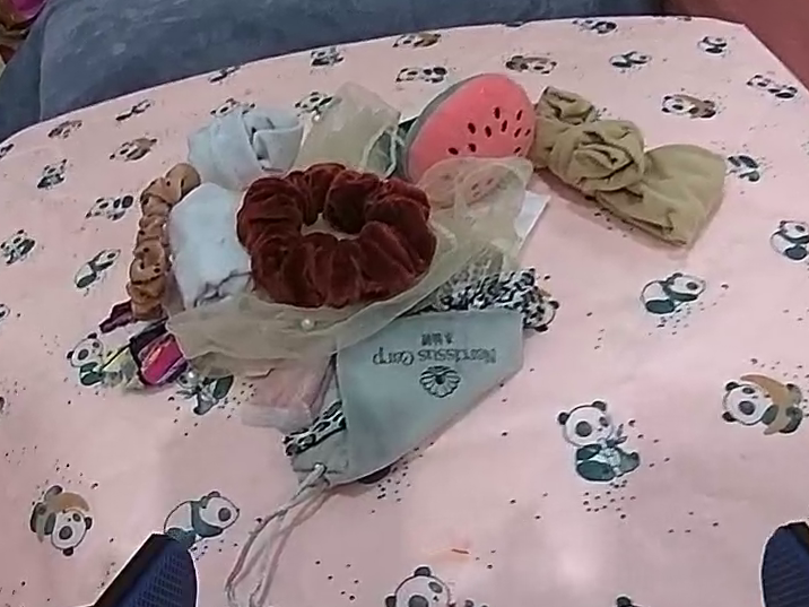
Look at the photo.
Query: Before the grasp: does the grey drawstring pouch fit within a 10 cm grip aperture? Return a boolean.
Result: true
Query: Work out how long the grey drawstring pouch is. Measure in centimetres. Reply in plain English.
Result: The real-world length of the grey drawstring pouch comes to approximately 10.8 cm.
Query: I'd like to know the width of the dark red scrunchie. Measure in centimetres. Reply in plain English.
Result: The real-world width of the dark red scrunchie is close to 7.6 cm.
Query: What's the depth of the grey drawstring pouch in this frame in centimetres? Reply in plain English.
Result: The scene depth at the grey drawstring pouch is 26.6 cm.
